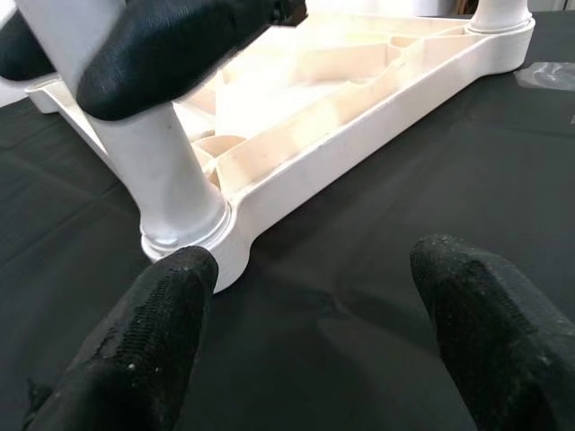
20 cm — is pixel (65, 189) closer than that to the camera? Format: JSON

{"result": false}

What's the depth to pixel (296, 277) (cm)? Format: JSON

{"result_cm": 21.7}

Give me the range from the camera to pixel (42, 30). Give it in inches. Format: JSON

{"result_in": 4.4}

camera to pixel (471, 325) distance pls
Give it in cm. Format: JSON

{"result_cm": 7.1}

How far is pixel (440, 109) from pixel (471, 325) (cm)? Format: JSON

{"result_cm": 30.5}

